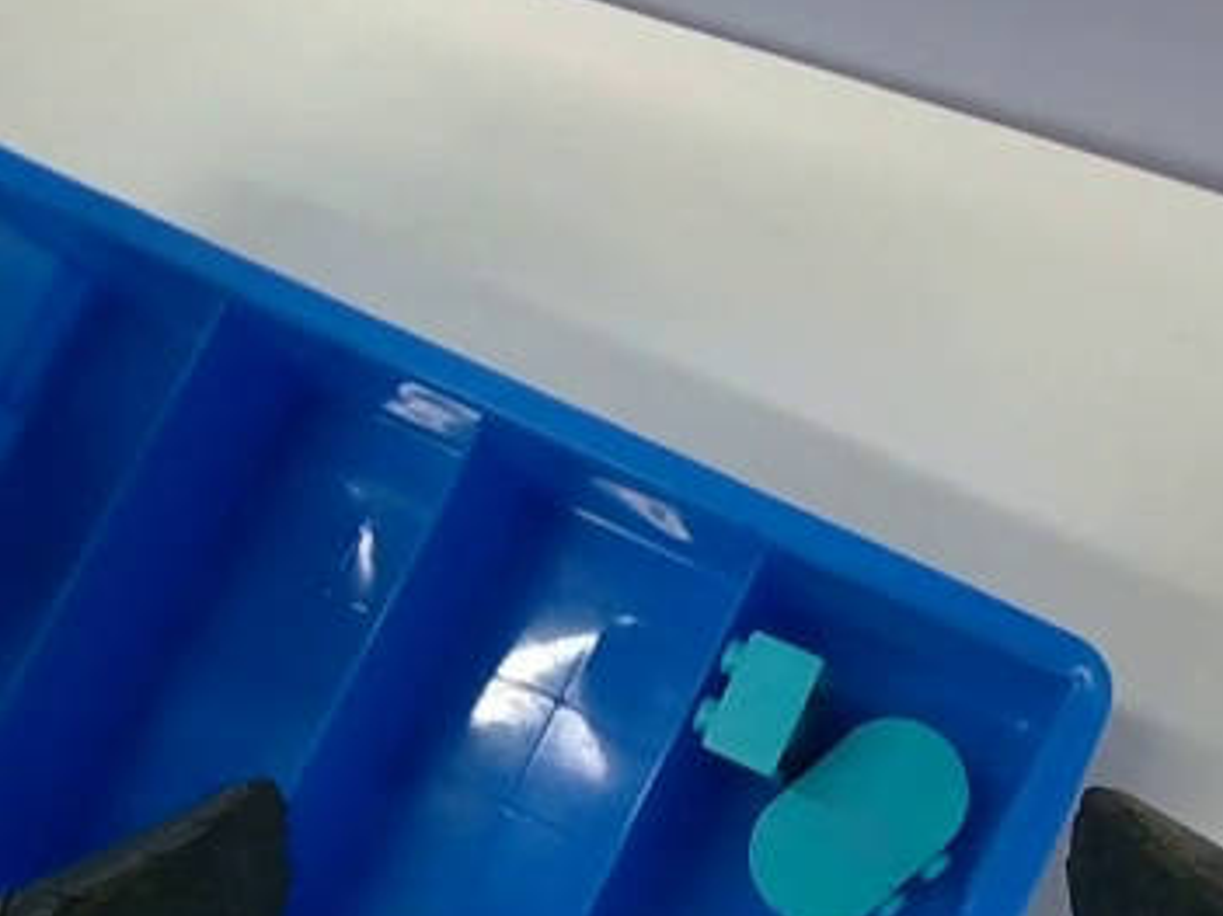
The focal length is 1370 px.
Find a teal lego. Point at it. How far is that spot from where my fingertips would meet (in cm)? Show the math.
Where the fingertips would meet: at (671, 818), depth ≈ 14.9 cm
Teal lego: at (869, 820), depth ≈ 35.8 cm
Ahead = object depth - fingertip depth = 35.8 - 14.9 = 20.9 cm
Right of the fingertips ≈ 4.4 cm
Down from the fingertips ≈ 2.6 cm
Distance = √(ahead² + right² + down²) = √(20.9² + 4.4² + 2.6²) = 21.5 cm
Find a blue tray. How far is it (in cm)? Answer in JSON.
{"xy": [186, 531], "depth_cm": 40.1}
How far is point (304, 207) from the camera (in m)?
0.444
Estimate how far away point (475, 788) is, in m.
0.404
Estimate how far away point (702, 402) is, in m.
0.420
